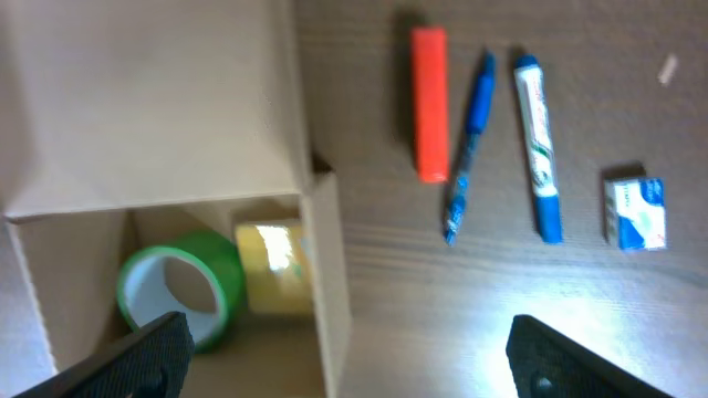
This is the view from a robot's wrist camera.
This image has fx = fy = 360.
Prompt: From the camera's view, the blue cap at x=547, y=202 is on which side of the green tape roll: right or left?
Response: right

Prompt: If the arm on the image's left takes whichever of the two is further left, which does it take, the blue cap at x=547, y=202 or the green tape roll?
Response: the green tape roll

